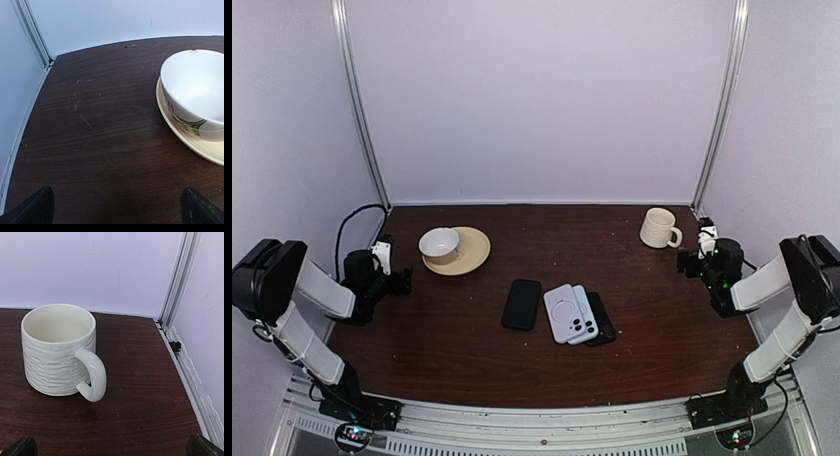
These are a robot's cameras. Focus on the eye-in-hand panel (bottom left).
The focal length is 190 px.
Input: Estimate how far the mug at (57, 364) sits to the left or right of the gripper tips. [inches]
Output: Left by 2.3 in.
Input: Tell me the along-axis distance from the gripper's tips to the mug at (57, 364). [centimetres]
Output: About 11.0 cm.
